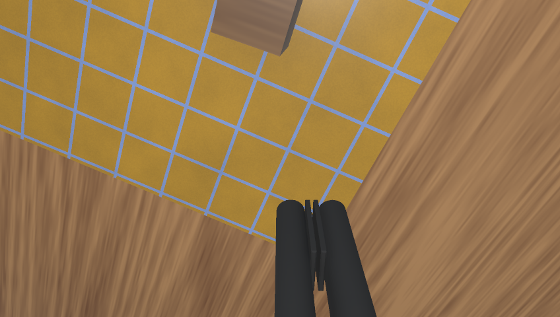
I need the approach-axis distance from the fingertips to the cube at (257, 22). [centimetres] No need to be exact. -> approximately 6 centimetres
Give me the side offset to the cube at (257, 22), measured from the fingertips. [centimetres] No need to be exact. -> 2 centimetres left
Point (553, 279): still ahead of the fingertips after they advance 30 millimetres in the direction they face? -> yep
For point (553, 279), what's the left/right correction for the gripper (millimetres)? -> 156 millimetres right
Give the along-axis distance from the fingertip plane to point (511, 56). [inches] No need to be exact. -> approximately 3 inches
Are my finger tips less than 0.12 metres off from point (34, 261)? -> nope
